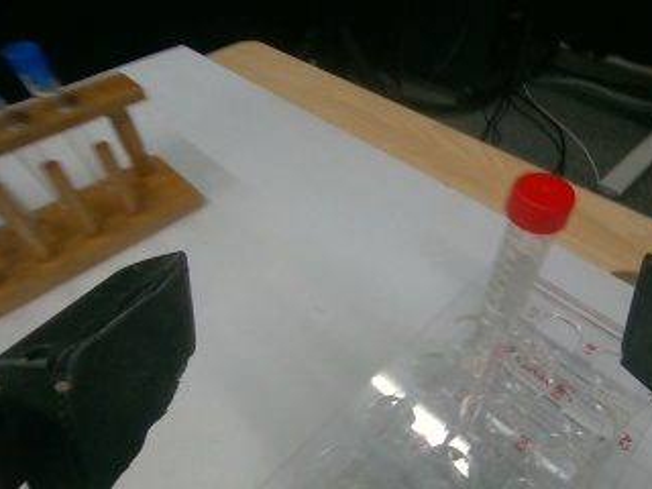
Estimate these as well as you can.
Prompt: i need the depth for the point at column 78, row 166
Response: approx. 39.2 cm

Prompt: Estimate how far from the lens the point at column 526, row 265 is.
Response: approx. 15.5 cm

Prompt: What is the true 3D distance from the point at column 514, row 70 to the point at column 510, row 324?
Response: approx. 153.4 cm

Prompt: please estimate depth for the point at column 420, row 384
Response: approx. 23.1 cm

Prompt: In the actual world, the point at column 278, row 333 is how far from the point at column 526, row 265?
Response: approx. 15.2 cm

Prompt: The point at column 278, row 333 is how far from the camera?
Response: approx. 26.1 cm

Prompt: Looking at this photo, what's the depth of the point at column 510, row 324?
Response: approx. 17.2 cm

